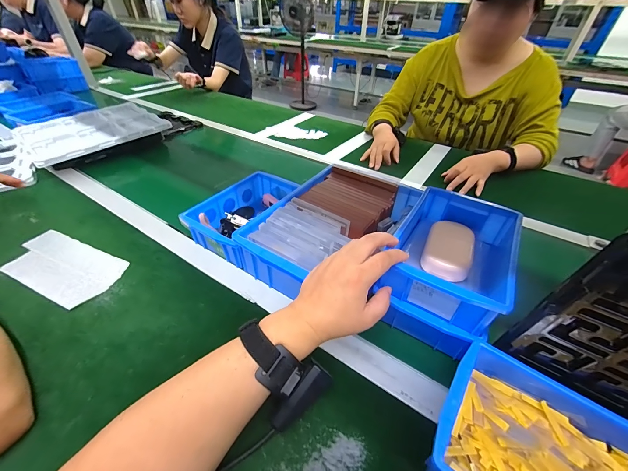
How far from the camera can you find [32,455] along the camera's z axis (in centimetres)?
25.9

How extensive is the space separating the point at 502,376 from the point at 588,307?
5.33 inches

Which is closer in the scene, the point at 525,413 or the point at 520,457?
the point at 520,457

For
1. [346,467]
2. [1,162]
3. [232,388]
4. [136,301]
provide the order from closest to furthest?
[232,388] → [346,467] → [136,301] → [1,162]

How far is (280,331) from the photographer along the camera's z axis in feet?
0.851

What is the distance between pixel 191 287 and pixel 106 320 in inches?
4.43

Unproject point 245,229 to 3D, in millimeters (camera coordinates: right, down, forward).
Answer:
(-102, -9, 401)

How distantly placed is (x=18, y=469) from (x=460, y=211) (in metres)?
0.581

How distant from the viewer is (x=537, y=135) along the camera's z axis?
72.3cm

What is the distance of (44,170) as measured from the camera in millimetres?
681

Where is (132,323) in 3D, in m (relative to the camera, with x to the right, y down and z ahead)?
(-0.245, 0.118, 0.366)

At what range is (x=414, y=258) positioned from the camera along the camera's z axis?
37.2 centimetres

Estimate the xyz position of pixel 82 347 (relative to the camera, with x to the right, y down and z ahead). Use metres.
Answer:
(-0.290, 0.141, 0.340)

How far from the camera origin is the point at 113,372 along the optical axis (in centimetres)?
31.8

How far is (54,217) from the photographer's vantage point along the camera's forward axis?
0.548 metres

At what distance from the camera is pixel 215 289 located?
414 millimetres

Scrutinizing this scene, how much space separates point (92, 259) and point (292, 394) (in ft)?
1.362

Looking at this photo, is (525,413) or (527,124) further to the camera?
(527,124)

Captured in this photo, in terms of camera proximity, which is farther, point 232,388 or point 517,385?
point 517,385

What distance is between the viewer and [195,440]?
0.211 meters

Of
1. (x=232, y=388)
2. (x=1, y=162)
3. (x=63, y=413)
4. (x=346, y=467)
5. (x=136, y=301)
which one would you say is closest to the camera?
(x=232, y=388)

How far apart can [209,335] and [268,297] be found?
3.77 inches

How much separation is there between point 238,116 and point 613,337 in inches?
45.28
